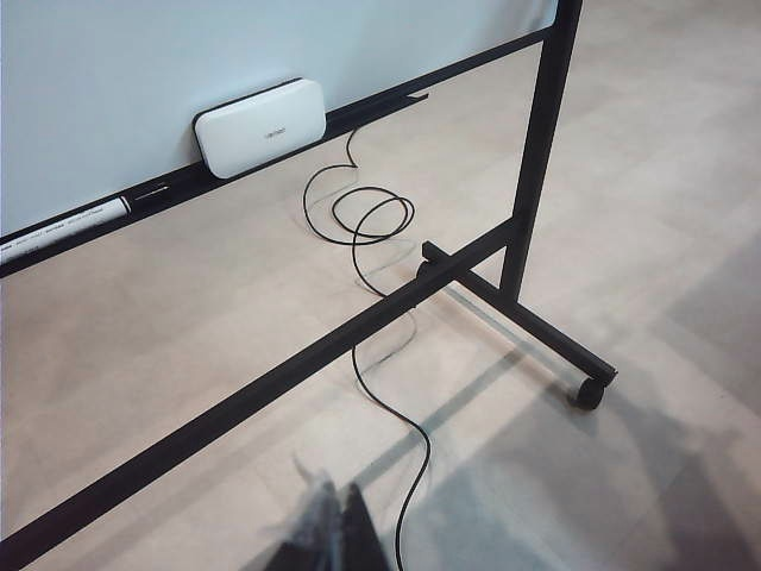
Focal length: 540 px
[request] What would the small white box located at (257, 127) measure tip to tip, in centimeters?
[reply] 13 centimeters end to end.
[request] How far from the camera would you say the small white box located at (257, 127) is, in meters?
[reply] 0.50 meters, roughly.
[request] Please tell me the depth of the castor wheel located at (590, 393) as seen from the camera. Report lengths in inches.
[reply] It's roughly 42 inches from the lens.
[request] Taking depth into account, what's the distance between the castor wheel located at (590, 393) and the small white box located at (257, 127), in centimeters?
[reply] Estimated: 85 centimeters.
